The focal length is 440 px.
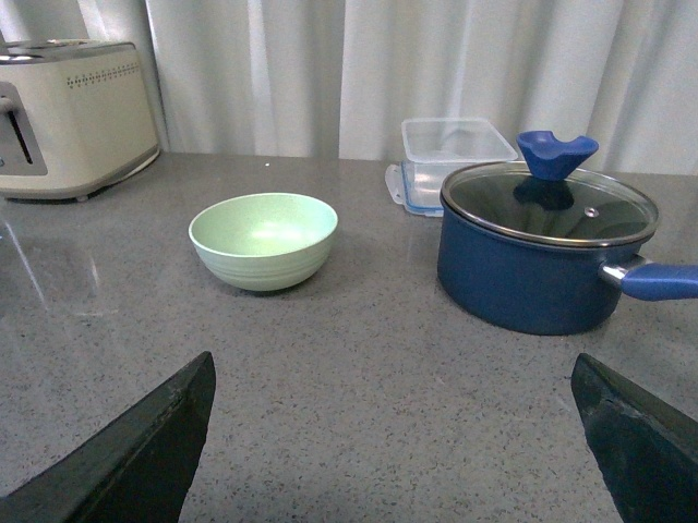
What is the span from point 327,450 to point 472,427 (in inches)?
3.52

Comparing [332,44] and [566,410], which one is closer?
[566,410]

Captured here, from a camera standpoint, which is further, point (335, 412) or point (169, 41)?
point (169, 41)

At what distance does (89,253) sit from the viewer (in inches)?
17.96

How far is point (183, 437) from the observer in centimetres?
8.4

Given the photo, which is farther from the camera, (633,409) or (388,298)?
(388,298)

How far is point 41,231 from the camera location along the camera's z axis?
0.502 metres

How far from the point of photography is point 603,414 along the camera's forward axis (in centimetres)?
8.8

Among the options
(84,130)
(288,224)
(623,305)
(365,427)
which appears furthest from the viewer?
(84,130)

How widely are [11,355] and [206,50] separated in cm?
54.2

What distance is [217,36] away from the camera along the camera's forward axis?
2.205ft

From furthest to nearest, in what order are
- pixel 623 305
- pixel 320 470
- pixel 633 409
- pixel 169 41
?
1. pixel 169 41
2. pixel 623 305
3. pixel 320 470
4. pixel 633 409

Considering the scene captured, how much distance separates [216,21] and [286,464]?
2.175ft

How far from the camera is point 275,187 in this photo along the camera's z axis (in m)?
0.624

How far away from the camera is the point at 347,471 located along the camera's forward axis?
240mm

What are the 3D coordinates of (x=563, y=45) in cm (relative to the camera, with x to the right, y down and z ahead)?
(30.0, -31.2, 60.4)

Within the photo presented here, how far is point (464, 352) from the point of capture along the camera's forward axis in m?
0.322

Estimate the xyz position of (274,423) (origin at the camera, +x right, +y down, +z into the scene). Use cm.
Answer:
(-4.7, 9.7, 26.8)

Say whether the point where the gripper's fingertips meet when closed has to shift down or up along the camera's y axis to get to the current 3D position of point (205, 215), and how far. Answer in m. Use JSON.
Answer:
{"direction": "up", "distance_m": 0.071}

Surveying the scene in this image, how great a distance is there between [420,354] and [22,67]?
52.5 centimetres

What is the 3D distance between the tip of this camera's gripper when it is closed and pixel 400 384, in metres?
0.205

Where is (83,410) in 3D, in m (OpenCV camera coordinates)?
(-0.171, 0.092, 0.276)

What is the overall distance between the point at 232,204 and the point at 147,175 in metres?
0.310

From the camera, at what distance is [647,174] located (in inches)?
26.50

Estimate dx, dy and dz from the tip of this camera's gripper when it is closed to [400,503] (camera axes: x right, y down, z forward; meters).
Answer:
(0.019, 0.101, 0.124)

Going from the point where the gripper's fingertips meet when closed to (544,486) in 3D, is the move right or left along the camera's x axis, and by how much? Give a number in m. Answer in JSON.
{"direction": "right", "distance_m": 0.097}

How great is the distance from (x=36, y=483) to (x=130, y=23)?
2.526 ft
